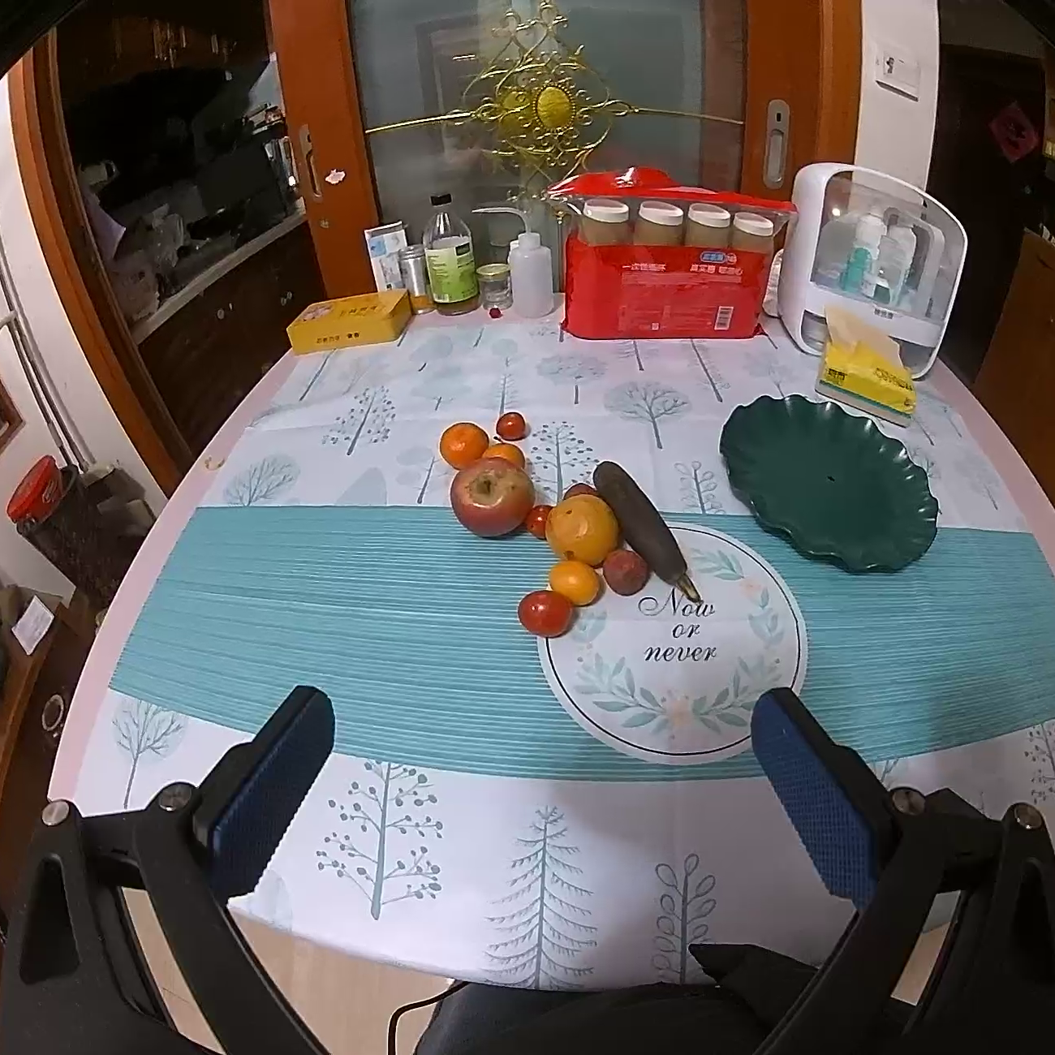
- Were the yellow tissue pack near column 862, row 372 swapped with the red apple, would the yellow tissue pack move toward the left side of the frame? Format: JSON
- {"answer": "yes"}
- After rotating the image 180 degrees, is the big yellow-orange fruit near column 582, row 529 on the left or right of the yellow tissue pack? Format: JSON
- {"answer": "right"}
